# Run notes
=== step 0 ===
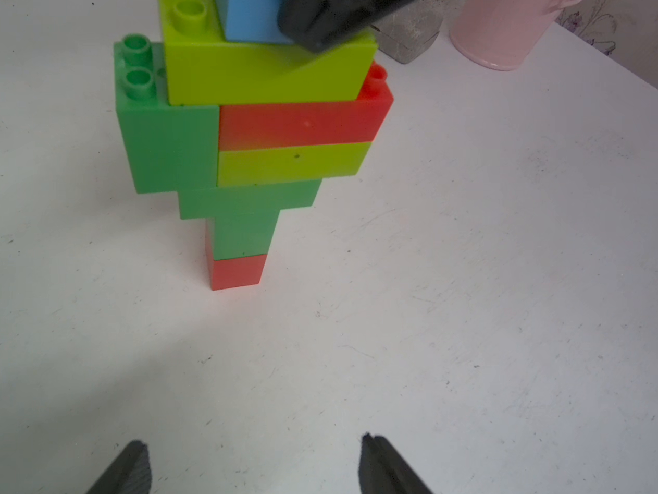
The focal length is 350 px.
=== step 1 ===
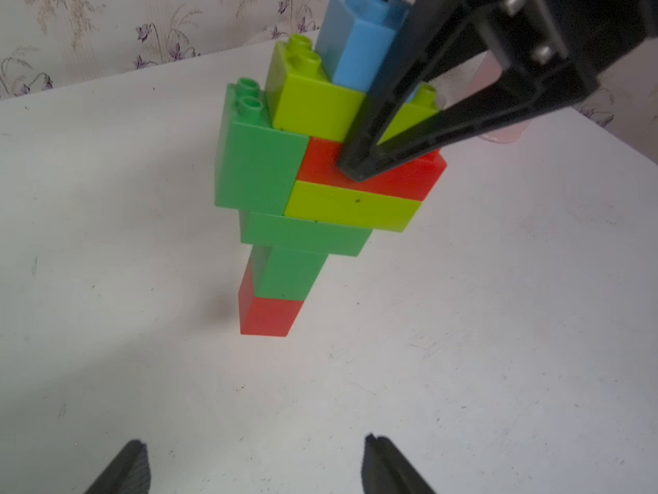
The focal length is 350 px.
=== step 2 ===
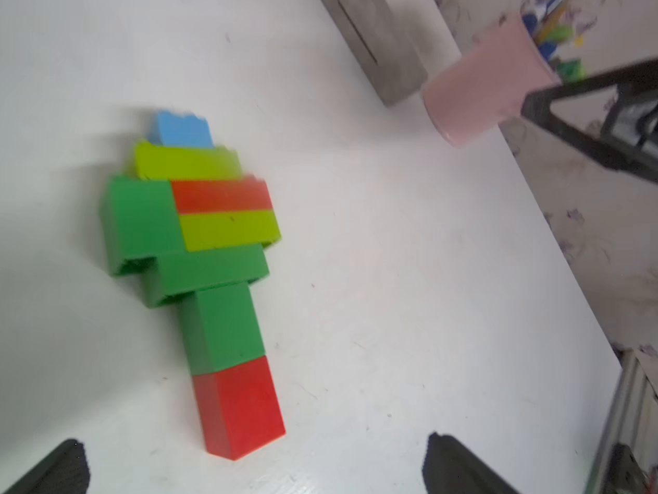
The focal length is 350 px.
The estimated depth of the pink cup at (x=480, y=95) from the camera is 46 cm.
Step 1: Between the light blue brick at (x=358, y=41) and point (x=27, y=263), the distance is 30 cm.
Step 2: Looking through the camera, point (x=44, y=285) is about 15 cm away.
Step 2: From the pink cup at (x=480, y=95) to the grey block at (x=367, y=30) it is 16 cm.
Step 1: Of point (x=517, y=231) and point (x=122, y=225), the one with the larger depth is point (x=517, y=231).
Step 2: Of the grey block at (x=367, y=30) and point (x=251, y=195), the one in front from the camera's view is point (x=251, y=195).
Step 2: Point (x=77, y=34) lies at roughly 20 cm from the camera.
